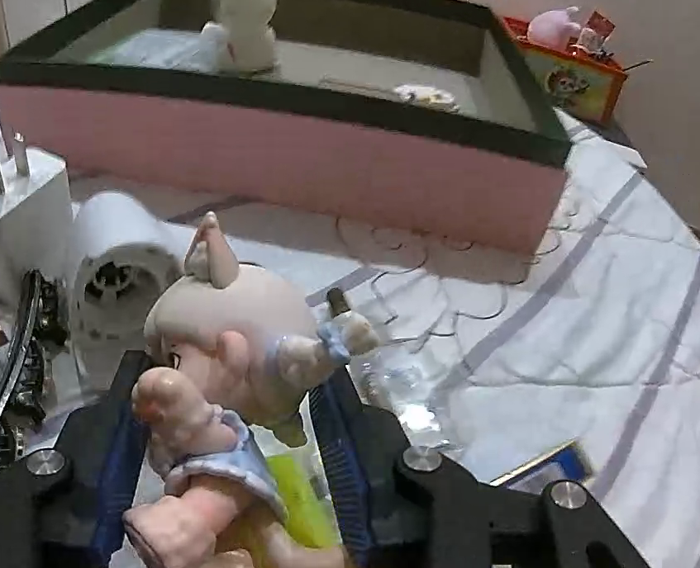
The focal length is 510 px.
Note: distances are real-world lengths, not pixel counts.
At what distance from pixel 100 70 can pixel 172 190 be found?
0.066 m

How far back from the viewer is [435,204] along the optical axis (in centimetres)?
22.1

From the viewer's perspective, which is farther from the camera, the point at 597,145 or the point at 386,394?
the point at 597,145

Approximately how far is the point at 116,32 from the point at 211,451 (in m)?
0.325

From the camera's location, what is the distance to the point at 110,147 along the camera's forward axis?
0.707ft

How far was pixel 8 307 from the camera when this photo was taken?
0.159 meters

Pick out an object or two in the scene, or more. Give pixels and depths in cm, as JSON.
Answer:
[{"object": "white charger plug", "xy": [15, 210], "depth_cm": 13.9}]

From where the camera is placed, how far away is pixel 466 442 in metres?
0.160

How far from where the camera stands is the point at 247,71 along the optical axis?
0.311m

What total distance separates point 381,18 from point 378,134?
22.2cm

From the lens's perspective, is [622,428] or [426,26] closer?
[622,428]

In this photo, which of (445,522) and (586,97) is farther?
(586,97)

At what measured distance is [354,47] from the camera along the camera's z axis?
37.7 cm

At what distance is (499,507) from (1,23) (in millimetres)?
1165

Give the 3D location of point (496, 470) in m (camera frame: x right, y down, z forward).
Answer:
(0.050, 0.060, 0.153)

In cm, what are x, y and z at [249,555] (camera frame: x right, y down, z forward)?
(-1.6, 5.1, 8.5)

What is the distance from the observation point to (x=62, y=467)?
6.9 centimetres

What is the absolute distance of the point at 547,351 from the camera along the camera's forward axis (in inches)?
7.53
